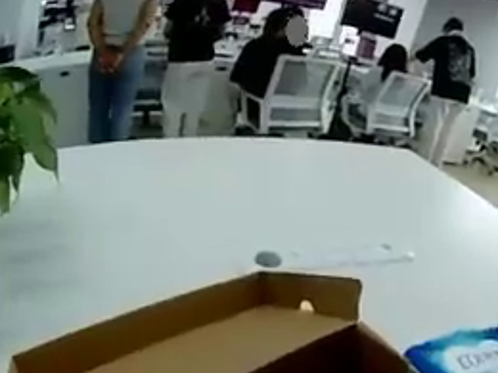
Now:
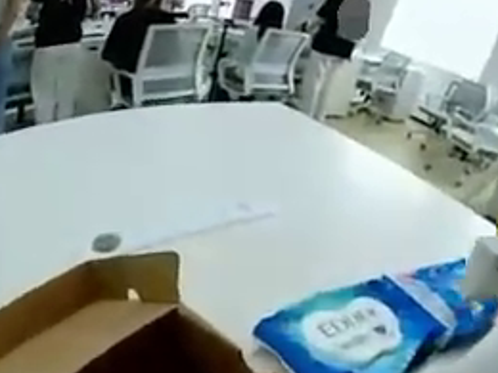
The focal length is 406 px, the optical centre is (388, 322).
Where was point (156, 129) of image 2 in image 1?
[293, 159]
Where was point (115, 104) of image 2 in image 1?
[240, 124]
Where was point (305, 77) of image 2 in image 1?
[425, 122]
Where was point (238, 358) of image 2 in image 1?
[404, 371]
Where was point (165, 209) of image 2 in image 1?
[319, 238]
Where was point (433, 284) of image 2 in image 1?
out of view
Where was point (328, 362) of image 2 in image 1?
out of view
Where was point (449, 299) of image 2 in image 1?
out of view
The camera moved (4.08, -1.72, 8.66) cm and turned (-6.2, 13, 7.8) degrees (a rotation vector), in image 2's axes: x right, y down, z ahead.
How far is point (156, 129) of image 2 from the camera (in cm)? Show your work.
Match in image 1: (293, 159)
Lens distortion: too large to triangulate
Depth by eye ≈ 69.0 cm
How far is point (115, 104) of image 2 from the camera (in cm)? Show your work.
Match in image 1: (240, 124)
Lens distortion: too large to triangulate
Depth by eye ≈ 195.1 cm
